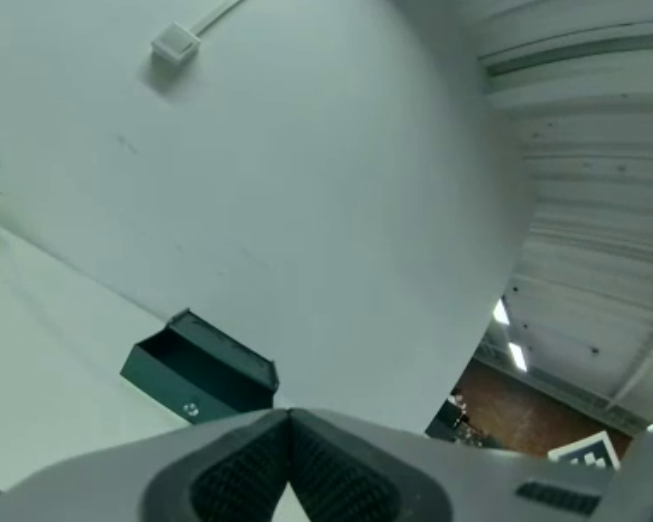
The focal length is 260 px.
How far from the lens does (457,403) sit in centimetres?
299.7

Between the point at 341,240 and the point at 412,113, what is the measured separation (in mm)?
588

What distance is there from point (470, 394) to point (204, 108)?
6.350 metres

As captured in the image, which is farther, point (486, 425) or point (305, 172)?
point (486, 425)

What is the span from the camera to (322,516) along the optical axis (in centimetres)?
7.2

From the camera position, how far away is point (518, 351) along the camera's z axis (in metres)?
3.712

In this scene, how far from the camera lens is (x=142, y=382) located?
0.283 metres

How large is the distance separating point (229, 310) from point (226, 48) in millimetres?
715

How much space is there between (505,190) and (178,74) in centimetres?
169.4

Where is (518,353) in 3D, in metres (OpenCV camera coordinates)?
(3.260, 1.446, 3.743)

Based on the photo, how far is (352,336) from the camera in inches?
36.29

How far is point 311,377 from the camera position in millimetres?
852

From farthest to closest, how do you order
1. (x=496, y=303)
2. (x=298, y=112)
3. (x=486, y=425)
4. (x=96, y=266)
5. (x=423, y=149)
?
1. (x=486, y=425)
2. (x=496, y=303)
3. (x=423, y=149)
4. (x=298, y=112)
5. (x=96, y=266)

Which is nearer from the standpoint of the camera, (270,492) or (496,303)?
(270,492)

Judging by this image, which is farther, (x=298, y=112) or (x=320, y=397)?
(x=320, y=397)

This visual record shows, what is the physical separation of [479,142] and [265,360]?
1.408 metres

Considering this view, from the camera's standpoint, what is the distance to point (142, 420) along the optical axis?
0.775 feet

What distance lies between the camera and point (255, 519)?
6.7 centimetres

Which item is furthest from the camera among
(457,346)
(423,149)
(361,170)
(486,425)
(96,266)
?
(486,425)

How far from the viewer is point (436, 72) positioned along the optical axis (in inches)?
38.87

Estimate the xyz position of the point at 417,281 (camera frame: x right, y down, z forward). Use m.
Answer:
(0.384, 0.082, 1.070)

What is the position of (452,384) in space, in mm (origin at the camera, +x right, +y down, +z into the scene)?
(802, 743, 1454)

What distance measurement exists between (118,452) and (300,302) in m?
0.733
